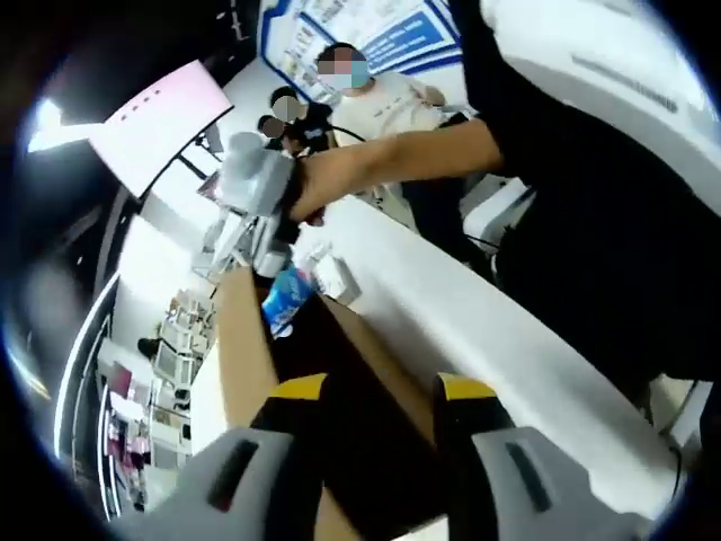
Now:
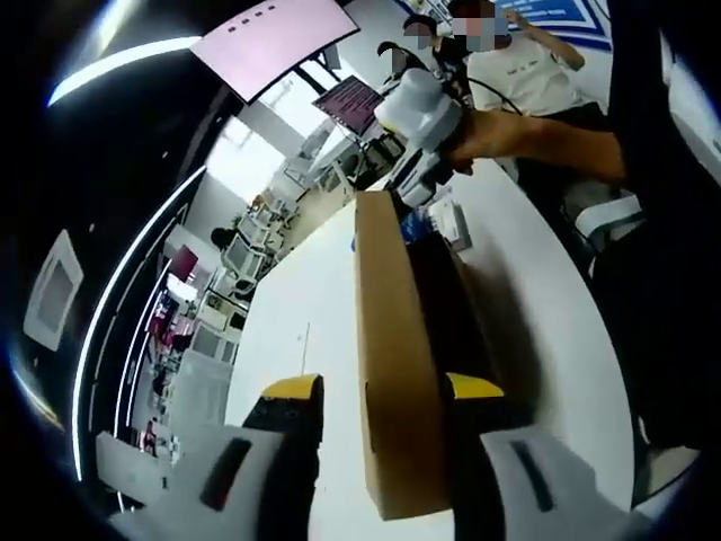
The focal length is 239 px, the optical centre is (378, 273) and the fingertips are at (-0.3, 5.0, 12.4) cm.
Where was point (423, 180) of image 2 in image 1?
[271, 247]
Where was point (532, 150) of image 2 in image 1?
[386, 173]
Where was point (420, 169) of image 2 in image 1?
[265, 237]
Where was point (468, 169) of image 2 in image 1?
[318, 220]
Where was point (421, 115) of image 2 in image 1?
[249, 182]
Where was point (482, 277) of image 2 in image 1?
[379, 321]
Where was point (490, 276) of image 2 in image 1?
[386, 317]
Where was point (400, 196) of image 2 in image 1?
[255, 269]
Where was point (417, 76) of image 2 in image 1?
[237, 142]
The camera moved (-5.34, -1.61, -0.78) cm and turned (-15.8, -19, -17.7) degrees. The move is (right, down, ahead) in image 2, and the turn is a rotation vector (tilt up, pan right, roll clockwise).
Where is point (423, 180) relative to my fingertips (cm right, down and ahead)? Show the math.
Match in image 1: (271, 247)
Lens distortion: too large to triangulate
Estimated depth ~ 24.1 cm
Right of the camera ~ 4.8 cm
Down from the camera ~ -10.0 cm
Offset = (right, down, depth) - fingertips = (4.8, -10.0, 24.1) - (-0.3, 5.0, 12.4) = (5.1, -15.0, 11.7) cm
Would the fingertips close on that exact spot? no
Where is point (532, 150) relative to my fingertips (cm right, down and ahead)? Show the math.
Match in image 1: (386, 173)
Lens distortion: too large to triangulate
Estimated depth ~ 20.1 cm
Right of the camera ~ 17.4 cm
Down from the camera ~ -13.9 cm
Offset = (right, down, depth) - fingertips = (17.4, -13.9, 20.1) - (-0.3, 5.0, 12.4) = (17.7, -18.9, 7.7) cm
Would the fingertips close on that exact spot? no
